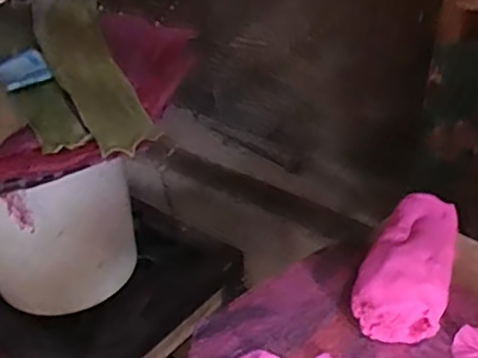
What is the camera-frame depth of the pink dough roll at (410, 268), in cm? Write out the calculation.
Edges: (432, 194), (383, 342)
Real size across the view ≈ 17.3 cm
Size in pixels = √((432 − 383)² + (342 − 194)²) = 156 px
Focal length ≈ 620 px
Distance = focal length × real size ÷ size in pixels = 620 × 17.3 ÷ 156 = 68.8 cm
